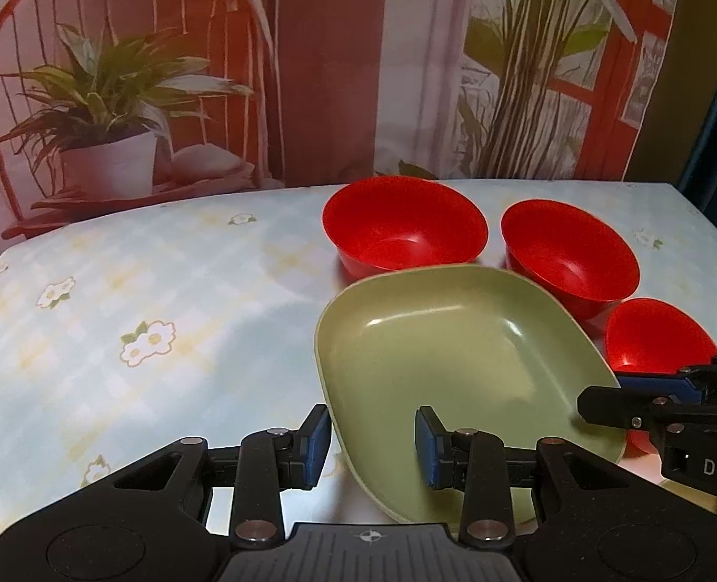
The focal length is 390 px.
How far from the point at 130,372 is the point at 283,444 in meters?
0.191

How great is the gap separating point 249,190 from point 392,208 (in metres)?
0.239

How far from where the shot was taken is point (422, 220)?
312mm

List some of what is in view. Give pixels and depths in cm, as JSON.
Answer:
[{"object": "green plate", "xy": [457, 355], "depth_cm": 19.7}, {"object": "pale blue checked flower cloth", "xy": [116, 308], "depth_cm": 27.3}]

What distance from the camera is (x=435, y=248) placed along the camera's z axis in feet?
1.003

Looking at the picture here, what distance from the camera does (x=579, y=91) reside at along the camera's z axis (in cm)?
39.5

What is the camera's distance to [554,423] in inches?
6.69

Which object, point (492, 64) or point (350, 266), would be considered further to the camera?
point (492, 64)

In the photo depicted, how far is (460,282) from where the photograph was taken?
0.711 feet

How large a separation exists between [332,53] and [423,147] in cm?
16.4

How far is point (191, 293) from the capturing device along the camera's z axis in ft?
0.935

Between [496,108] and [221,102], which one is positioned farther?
[496,108]

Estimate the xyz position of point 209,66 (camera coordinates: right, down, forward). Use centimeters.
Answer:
(-15.9, -24.2, 34.8)

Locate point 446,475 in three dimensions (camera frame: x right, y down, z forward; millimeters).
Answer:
(24, 51, 98)

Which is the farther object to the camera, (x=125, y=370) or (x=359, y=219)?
(x=359, y=219)

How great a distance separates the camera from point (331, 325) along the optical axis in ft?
0.628

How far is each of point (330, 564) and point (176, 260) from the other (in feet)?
1.021

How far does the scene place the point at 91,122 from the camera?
354 millimetres
